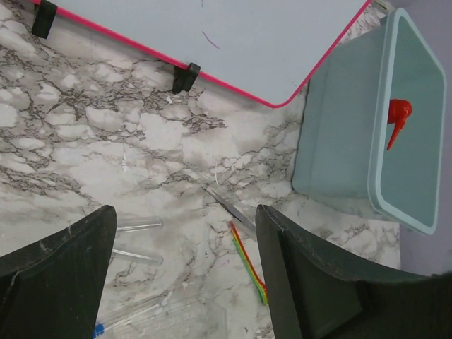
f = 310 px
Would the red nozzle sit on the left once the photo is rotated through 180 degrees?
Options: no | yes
yes
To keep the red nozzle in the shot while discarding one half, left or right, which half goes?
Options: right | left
left
